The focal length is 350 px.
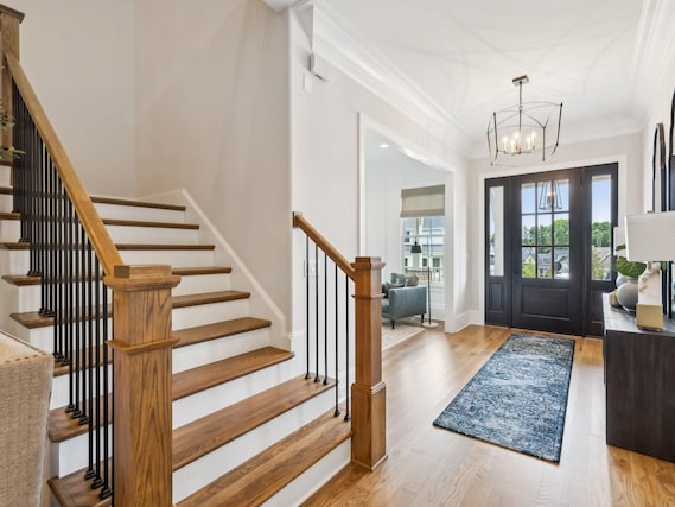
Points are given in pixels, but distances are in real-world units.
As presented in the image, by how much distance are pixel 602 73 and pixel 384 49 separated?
2149 millimetres

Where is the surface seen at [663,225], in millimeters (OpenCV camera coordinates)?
(1892, -165, 1976)

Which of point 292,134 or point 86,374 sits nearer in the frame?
point 86,374

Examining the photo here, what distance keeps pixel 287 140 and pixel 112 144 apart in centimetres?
266

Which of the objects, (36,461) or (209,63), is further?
(209,63)

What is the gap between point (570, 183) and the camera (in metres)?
4.80

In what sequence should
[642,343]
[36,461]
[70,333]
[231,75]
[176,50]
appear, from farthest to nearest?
[176,50]
[231,75]
[642,343]
[70,333]
[36,461]

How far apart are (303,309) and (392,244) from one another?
471 centimetres

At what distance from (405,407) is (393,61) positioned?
9.61 feet

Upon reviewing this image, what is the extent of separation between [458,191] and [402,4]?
321cm

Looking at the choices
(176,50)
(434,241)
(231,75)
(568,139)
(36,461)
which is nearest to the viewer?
(36,461)

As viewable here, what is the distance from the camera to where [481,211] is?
5460mm

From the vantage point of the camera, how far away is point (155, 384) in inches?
43.2

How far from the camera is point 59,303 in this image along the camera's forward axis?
5.24 feet

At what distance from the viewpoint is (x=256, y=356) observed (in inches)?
88.8

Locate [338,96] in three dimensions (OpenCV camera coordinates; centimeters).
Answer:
(1, -125, 283)

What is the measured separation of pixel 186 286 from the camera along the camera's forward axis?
2.57 m

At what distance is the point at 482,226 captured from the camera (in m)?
5.48

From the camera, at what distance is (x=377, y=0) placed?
2.38m

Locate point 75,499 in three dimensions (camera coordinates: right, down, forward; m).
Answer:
(-0.90, 0.85, 1.26)

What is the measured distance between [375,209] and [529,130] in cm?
310

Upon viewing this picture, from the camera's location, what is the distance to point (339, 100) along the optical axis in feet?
9.33

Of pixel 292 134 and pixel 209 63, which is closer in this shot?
pixel 292 134
